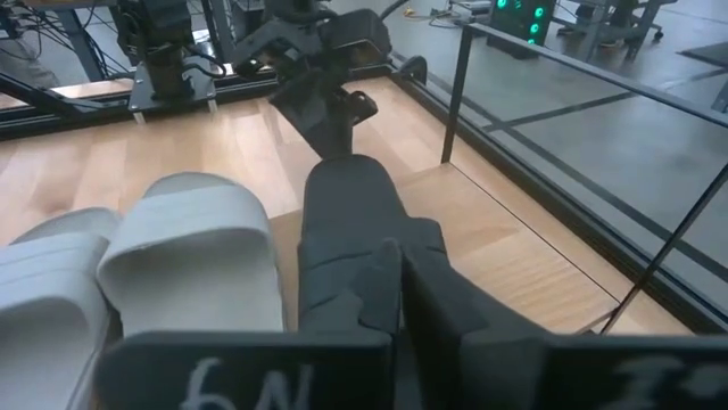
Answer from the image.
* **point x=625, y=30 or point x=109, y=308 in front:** Point x=109, y=308
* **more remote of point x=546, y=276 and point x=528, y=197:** Point x=528, y=197
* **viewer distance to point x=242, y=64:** 31.4 cm
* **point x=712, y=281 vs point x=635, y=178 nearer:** Point x=712, y=281
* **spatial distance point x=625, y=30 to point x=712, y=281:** 229.3 cm
